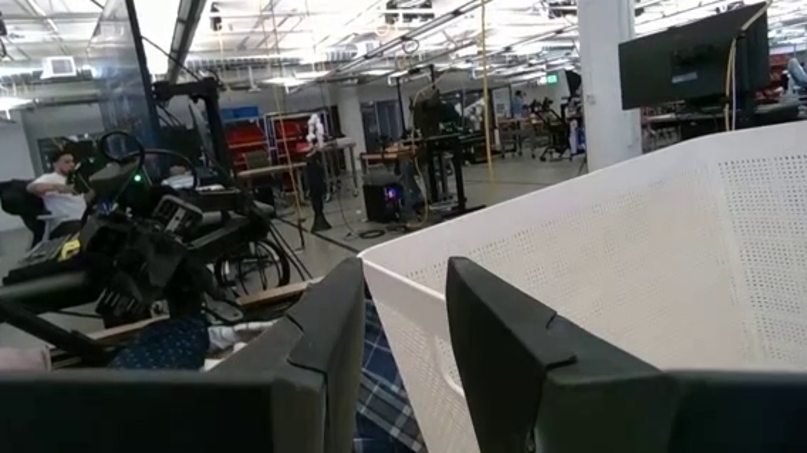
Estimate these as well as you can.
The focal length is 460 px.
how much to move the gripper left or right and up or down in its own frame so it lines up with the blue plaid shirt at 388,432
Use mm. 11 to the right and 224 down
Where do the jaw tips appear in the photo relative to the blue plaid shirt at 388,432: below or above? above
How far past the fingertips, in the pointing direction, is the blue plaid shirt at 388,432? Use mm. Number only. 160
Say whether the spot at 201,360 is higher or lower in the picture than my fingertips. lower
